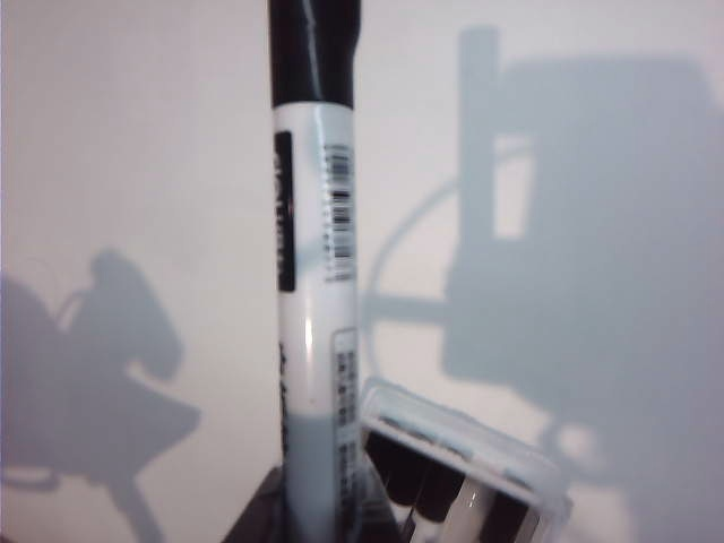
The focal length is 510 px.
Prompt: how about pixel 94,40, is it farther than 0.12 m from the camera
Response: yes

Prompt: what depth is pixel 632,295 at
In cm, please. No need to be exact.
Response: Estimated at 22 cm.

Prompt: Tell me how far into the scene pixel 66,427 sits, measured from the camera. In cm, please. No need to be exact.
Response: Pixel 66,427 sits about 33 cm away.

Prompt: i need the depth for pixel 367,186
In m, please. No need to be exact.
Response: 0.25 m or so.

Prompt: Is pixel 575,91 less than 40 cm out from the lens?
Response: yes

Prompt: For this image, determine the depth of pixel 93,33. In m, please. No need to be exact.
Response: Estimated at 0.29 m.

